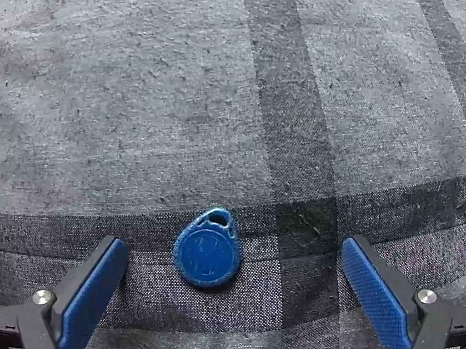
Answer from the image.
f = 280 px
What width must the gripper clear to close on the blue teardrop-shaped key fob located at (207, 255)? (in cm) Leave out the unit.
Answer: 2.8
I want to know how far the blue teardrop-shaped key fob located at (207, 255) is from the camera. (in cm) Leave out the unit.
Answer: 10.5
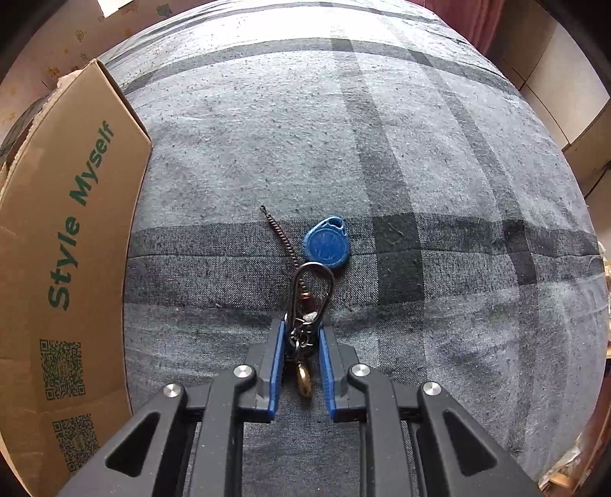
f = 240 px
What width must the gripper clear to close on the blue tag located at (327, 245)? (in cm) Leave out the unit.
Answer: 2.7
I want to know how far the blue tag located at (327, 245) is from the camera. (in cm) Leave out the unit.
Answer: 13.3
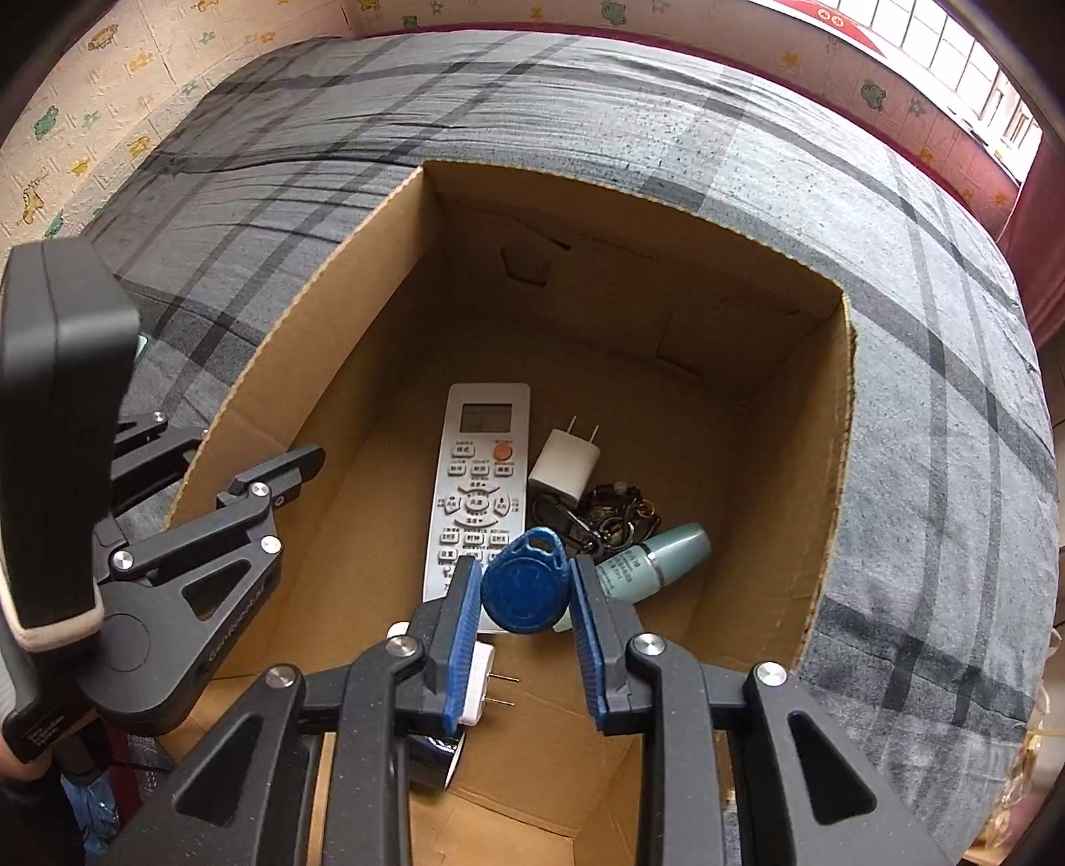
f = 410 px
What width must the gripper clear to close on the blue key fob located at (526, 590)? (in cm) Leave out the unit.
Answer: 2.9
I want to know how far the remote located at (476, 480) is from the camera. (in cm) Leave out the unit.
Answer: 20.2
